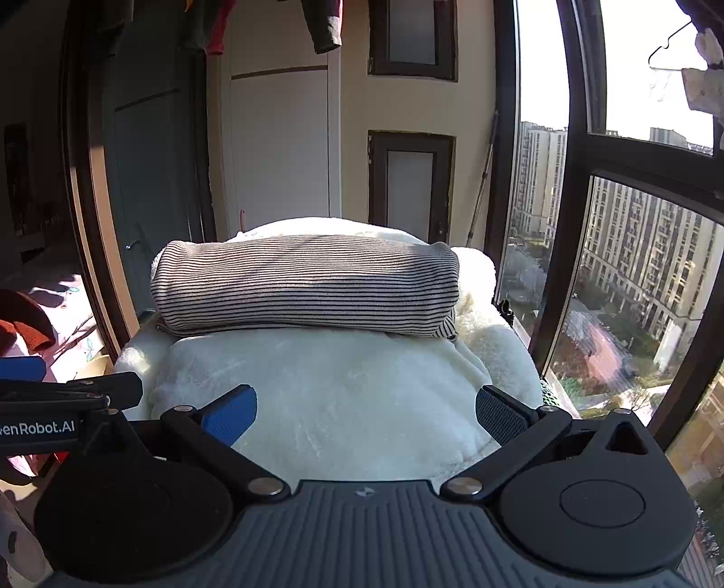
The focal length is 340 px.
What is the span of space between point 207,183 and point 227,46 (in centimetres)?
76.7

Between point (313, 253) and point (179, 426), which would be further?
point (313, 253)

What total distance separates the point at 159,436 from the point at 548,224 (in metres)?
1.54

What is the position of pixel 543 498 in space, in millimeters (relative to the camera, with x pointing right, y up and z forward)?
(32, -35, 48)

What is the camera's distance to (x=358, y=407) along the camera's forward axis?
0.22m

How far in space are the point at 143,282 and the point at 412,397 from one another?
67.85 inches

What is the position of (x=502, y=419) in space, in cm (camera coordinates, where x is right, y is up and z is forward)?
(4.9, -4.0, 10.9)

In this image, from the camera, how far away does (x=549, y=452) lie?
0.231 ft

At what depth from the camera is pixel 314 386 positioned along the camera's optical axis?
225 millimetres

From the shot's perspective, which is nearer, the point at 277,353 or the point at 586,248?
the point at 277,353

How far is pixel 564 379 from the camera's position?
1.17 metres

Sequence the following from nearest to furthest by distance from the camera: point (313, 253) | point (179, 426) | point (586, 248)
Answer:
1. point (179, 426)
2. point (313, 253)
3. point (586, 248)

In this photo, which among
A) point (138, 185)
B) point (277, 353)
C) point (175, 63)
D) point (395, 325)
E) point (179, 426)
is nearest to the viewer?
point (179, 426)

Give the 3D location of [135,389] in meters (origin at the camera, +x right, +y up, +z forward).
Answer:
(-0.117, -0.042, 0.139)

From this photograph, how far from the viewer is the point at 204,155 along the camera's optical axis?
1.50m

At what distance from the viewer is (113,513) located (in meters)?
0.04

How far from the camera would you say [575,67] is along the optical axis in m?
0.70

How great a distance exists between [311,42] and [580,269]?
157.4cm

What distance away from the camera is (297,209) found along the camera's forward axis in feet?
5.53

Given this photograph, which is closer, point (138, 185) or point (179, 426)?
point (179, 426)

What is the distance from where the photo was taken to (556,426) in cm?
7.6

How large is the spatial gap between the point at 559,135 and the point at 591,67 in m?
0.41

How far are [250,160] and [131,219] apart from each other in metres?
0.73
